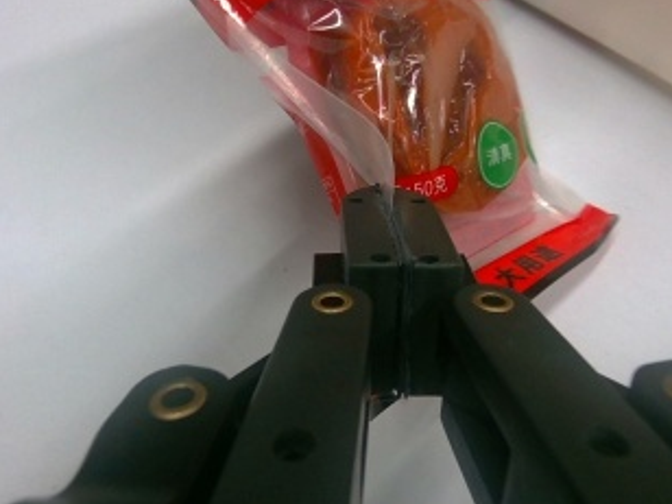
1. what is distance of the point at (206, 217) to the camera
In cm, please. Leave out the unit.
14
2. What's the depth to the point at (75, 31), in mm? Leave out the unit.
171
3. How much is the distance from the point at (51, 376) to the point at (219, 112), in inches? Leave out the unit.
4
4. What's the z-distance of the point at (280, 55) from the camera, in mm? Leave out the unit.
93
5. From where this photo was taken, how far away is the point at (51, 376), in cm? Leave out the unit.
11
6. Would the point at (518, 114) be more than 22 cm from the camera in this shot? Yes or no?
No
